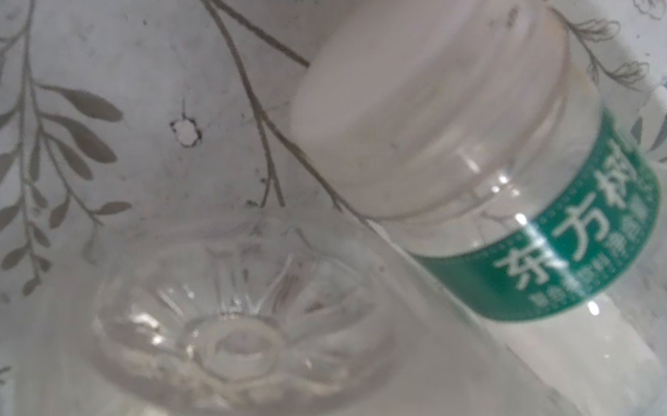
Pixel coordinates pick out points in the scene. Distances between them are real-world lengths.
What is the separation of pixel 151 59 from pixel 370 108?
0.05m

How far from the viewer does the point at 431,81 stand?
0.233 feet

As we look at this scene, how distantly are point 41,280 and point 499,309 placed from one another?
8.5 centimetres

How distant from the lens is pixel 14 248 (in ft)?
0.29

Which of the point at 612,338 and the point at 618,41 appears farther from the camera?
the point at 618,41

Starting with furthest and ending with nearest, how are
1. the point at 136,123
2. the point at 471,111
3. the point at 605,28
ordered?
the point at 605,28
the point at 136,123
the point at 471,111

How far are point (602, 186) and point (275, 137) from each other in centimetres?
5.8

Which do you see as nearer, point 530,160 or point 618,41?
point 530,160

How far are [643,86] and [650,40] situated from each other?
0.01 meters

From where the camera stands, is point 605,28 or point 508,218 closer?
point 508,218

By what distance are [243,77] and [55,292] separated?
2.19 inches

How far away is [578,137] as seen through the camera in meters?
0.08

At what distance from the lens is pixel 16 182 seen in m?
0.09

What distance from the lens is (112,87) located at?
9.0 centimetres

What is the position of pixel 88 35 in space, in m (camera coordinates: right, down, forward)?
(-0.045, -0.030, 0.086)

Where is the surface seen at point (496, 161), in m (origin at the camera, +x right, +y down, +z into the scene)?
(0.021, -0.006, 0.077)

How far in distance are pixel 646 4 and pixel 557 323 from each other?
0.10 meters

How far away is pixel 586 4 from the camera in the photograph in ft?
0.46

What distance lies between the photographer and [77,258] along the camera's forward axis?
0.306 feet

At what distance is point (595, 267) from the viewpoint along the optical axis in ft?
0.28

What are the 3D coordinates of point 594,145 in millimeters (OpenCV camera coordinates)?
(36, -8, 82)

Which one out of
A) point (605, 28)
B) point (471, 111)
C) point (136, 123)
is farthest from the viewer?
point (605, 28)

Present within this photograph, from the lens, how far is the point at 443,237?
0.274ft
